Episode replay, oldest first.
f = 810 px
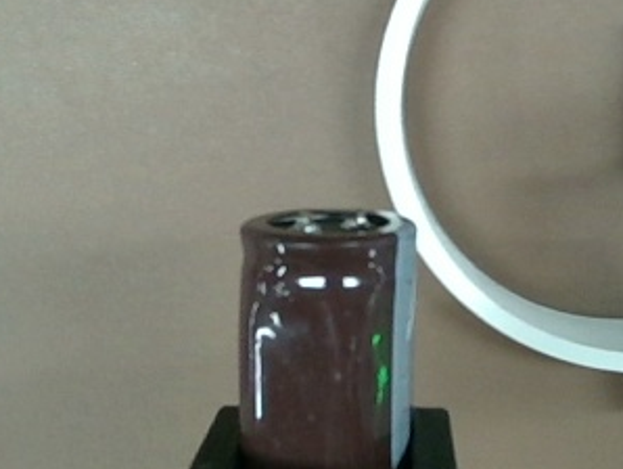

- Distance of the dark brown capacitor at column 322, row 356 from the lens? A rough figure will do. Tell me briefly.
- That's 0.13 meters.
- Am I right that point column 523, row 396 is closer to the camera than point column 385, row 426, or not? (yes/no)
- No.
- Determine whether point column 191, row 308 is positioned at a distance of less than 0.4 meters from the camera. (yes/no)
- Yes.
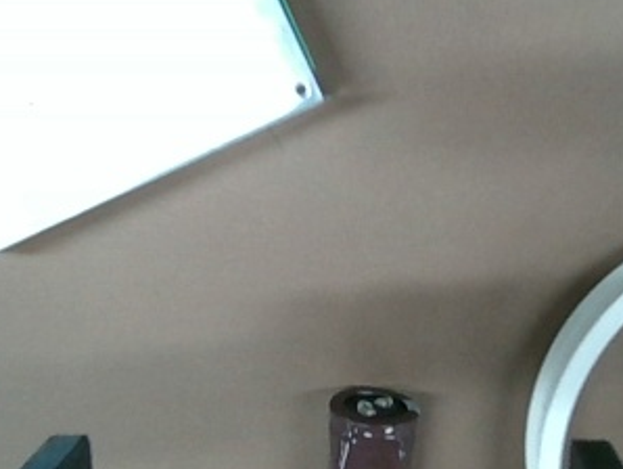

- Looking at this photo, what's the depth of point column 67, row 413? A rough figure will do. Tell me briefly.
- It's roughly 0.30 meters from the lens.
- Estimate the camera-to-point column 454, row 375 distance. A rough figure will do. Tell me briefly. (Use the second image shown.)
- 0.28 meters.
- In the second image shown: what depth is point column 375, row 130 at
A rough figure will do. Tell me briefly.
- 0.27 meters from the camera.
